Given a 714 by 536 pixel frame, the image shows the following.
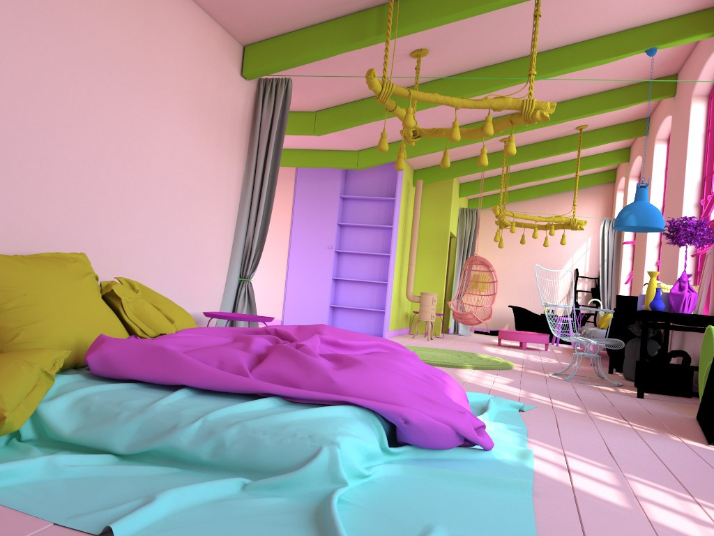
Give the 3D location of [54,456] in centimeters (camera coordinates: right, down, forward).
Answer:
(-107, 64, 218)

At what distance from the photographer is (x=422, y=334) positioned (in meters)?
12.3

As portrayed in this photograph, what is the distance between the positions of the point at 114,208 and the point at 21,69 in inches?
42.7

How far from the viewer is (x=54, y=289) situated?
120 inches

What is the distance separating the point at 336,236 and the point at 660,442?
290 inches

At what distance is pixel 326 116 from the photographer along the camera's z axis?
7.70 meters

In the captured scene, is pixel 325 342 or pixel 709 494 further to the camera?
pixel 325 342

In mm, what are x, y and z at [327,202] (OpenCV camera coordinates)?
(-509, -1254, 10617)

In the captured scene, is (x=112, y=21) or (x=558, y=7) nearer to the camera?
(x=112, y=21)

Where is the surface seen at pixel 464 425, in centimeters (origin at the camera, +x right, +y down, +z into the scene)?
(49, 69, 283)

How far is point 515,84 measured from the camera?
23.5 feet

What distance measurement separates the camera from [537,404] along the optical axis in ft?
15.7

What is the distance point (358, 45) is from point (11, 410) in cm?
435

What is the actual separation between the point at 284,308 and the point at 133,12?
6938mm

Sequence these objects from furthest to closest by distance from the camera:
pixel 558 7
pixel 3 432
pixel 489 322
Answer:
pixel 489 322
pixel 558 7
pixel 3 432

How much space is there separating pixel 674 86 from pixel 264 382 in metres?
8.15

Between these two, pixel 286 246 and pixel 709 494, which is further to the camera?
pixel 286 246

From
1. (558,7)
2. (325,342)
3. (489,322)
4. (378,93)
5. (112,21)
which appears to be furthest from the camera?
(489,322)

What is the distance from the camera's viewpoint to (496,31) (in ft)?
20.8

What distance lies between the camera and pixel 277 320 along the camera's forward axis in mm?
10757

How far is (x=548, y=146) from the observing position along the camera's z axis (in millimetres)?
10892

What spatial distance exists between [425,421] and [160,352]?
123 cm

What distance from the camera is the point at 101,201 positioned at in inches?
161
